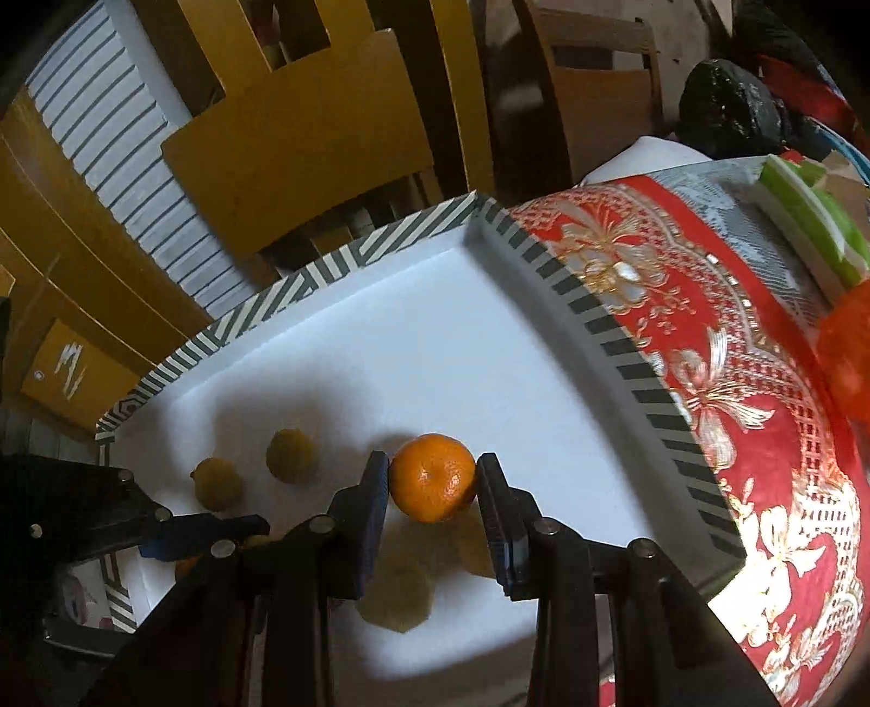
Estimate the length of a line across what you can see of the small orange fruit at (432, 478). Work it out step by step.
Real size ≈ 3.2 cm
Opposite edges: (432, 433), (432, 522)
Size in pixels = 522 - 433 = 89 px
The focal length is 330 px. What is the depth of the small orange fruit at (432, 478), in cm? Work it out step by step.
Distance = focal length * real size / size in pixels = 330 * 3.2 / 89 = 11.9 cm
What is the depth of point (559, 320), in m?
0.153
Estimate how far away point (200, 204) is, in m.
0.384
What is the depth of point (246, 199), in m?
0.415
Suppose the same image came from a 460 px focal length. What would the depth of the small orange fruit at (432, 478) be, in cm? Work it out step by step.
Distance = focal length * real size / size in pixels = 460 * 3.2 / 89 = 16.5 cm
